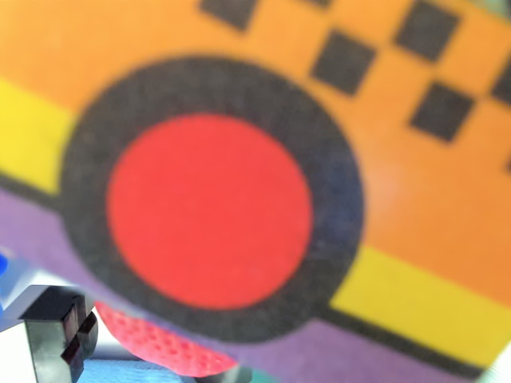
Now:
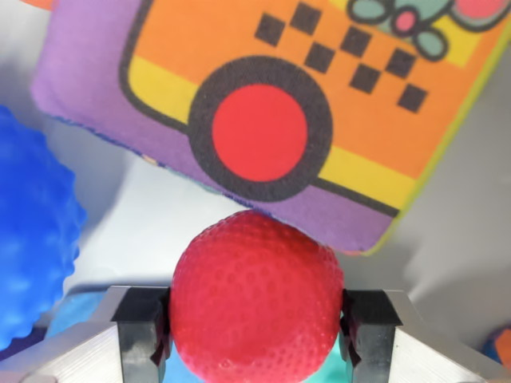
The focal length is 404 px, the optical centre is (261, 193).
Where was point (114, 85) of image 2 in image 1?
out of view
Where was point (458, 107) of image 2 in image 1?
out of view
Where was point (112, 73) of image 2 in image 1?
out of view
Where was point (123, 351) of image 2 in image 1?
moved
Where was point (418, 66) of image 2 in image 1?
out of view
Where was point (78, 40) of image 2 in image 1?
out of view
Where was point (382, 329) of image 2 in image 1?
out of view
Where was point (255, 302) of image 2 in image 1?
out of view
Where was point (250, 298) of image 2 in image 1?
out of view
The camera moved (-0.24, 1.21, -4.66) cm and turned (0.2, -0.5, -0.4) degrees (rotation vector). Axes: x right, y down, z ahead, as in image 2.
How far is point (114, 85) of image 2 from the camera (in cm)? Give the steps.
In image 1: out of view, so can't triangulate
Estimated depth ≈ 7.1 cm
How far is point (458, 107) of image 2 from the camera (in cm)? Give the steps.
In image 1: out of view, so can't triangulate
Estimated depth ≈ 6.9 cm
